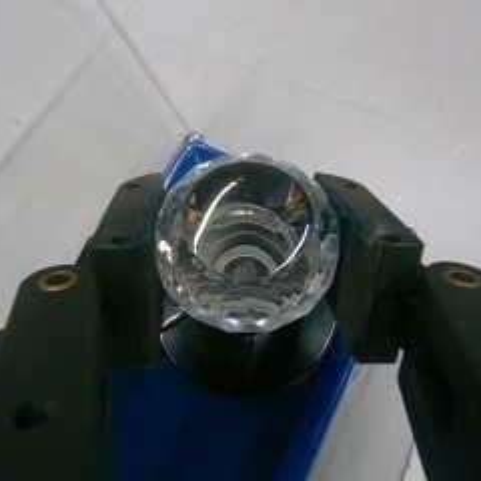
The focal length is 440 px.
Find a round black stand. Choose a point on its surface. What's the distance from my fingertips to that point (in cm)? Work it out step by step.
Where the fingertips would meet: pixel (236, 222), depth: about 10.8 cm
Round black stand: pixel (247, 365), depth: about 11.2 cm
Ahead = object depth - fingertip depth = 11.2 - 10.8 = 0.4 cm
Right of the fingertips: about 0.3 cm
Down from the fingertips: about 3.7 cm
Distance = sqrt(ahead^2 + right^2 + down^2) = sqrt(0.4^2 + 0.3^2 + 3.7^2) = 3.7 cm
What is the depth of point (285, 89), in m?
0.18
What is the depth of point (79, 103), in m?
0.19
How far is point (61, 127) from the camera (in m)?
0.19
